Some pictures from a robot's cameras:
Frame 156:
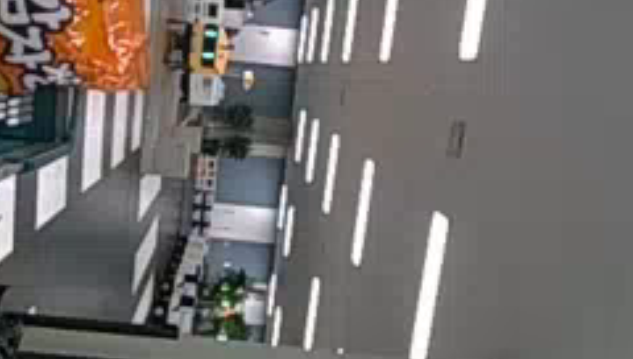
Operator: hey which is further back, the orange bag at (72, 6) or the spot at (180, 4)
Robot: spot at (180, 4)
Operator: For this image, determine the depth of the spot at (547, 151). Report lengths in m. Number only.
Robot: 3.17
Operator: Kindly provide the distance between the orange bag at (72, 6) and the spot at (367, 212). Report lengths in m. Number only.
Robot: 6.17
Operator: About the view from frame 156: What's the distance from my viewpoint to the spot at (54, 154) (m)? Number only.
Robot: 0.47
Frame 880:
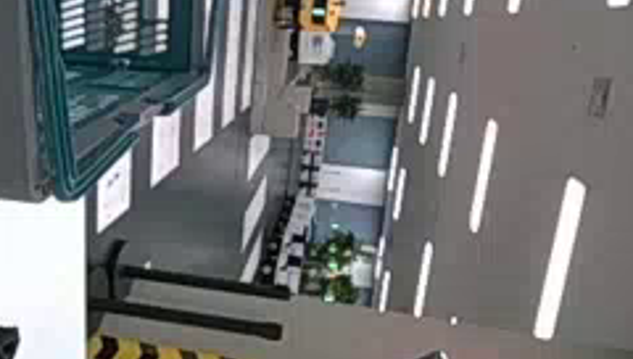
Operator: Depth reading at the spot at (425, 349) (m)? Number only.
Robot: 2.95
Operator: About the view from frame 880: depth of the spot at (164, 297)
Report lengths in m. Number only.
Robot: 3.05
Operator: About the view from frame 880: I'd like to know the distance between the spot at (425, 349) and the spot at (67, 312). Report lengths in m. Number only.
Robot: 2.55
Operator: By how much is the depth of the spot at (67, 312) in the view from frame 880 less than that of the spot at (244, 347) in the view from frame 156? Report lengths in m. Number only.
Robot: 2.57
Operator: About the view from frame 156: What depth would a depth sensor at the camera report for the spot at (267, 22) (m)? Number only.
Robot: 11.65
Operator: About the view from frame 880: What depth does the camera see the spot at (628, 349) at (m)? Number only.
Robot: 3.29
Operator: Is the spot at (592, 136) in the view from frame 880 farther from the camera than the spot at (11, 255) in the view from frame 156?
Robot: Yes
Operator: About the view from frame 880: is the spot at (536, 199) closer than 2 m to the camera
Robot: No
